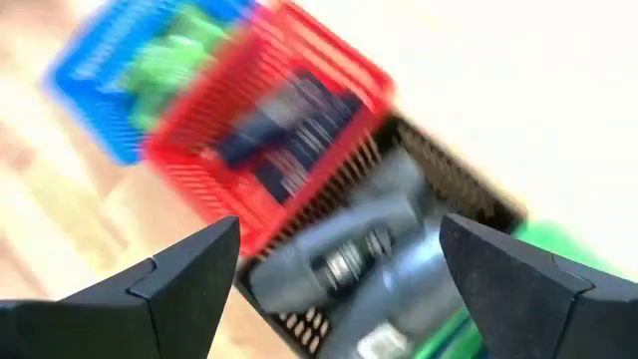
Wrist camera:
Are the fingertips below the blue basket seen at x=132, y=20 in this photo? yes
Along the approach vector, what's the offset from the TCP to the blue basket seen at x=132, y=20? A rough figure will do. 19cm
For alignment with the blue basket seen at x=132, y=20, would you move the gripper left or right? left
